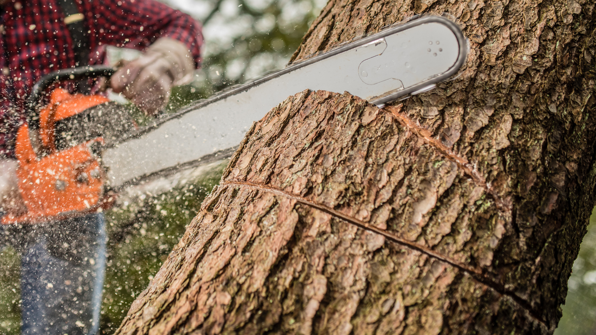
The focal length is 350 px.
### Could you estimate how far the work glove at <154, 74> is from the camera in centimeters? Answer in a sentence.
Relative to the camera, the work glove at <154, 74> sits at a depth of 65.9 cm.

